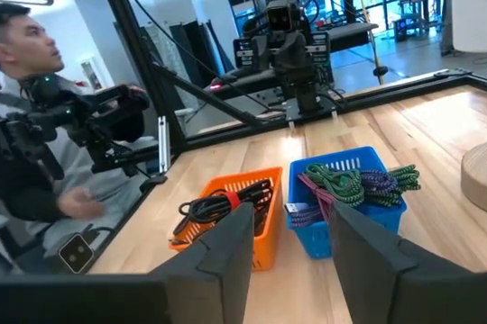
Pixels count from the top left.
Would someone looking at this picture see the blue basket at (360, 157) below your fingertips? no
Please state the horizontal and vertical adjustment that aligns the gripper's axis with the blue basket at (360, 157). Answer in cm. right: 11.8 and down: 7.6
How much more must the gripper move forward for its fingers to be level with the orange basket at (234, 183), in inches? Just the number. 11.9
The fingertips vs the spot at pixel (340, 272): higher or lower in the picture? higher
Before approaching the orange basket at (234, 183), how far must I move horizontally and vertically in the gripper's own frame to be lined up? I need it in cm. left: 5.9 and down: 12.3
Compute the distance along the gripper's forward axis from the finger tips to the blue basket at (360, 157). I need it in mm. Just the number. 281
